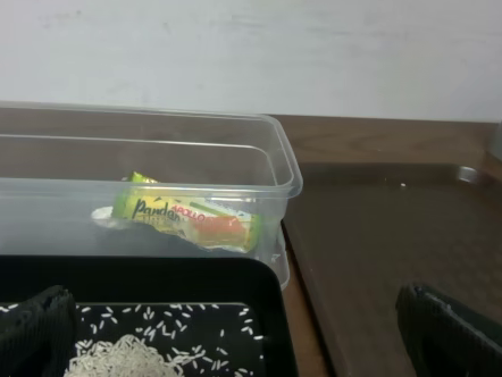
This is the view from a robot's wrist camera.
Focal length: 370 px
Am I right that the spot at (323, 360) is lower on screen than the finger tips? Yes.
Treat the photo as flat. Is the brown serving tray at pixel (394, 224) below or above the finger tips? The brown serving tray at pixel (394, 224) appears above the finger tips in the photo.
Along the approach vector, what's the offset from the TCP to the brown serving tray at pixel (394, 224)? 25.5 cm more.
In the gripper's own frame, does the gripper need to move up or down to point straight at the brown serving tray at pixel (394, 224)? It's down in the gripper's frame.
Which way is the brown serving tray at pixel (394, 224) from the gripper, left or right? Right, as far as I can tell.
